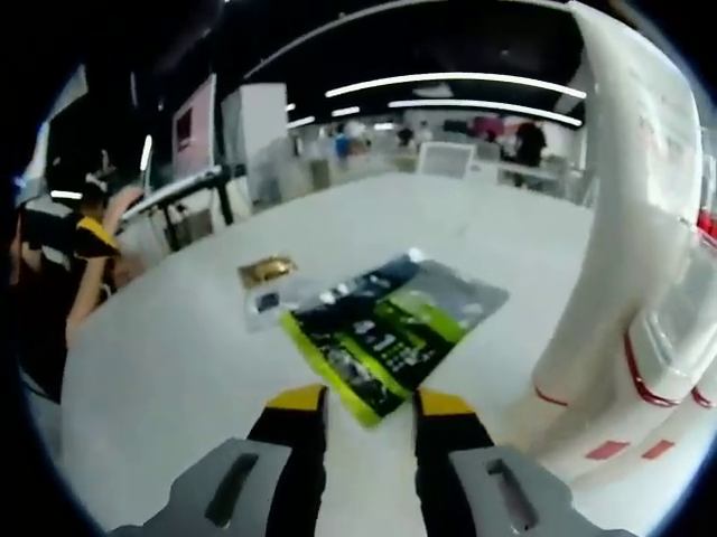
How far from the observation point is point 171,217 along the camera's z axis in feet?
3.723

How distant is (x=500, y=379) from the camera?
0.122 metres

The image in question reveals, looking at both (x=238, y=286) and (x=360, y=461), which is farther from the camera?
(x=238, y=286)

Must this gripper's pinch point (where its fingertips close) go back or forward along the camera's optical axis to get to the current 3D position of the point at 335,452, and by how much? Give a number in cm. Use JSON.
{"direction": "back", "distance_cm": 3.3}

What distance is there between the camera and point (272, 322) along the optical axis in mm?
182

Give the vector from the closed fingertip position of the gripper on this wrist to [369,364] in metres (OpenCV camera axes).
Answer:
(-0.013, -0.003, 0.013)

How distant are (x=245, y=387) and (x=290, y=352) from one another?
4.1 centimetres

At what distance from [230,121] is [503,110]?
4971mm

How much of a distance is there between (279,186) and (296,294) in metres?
3.660

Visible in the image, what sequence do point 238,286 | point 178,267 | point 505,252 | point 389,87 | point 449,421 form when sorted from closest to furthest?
1. point 449,421
2. point 238,286
3. point 505,252
4. point 178,267
5. point 389,87

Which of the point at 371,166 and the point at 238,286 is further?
the point at 371,166

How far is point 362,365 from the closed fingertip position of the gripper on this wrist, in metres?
0.022

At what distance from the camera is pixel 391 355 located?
14.6 cm

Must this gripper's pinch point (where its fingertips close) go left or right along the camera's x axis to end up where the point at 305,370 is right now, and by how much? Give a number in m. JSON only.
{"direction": "left", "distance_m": 0.054}

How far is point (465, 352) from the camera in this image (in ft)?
0.468

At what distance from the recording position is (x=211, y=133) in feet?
1.219

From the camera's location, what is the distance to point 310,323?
0.178 m

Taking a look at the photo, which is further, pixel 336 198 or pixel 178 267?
pixel 336 198

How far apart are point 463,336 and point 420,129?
15.579ft

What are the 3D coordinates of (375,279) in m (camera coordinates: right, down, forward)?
(0.003, -0.001, 0.226)

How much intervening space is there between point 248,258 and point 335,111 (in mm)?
5031

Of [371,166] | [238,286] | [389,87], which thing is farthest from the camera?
[389,87]

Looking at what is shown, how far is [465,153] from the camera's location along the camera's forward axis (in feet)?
4.695

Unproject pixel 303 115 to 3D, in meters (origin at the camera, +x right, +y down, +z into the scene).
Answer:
(-1.454, -3.441, 3.966)

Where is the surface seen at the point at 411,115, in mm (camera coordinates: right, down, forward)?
(752, -3149, 3734)

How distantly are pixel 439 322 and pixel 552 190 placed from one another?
2161 millimetres

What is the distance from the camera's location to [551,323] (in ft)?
0.507
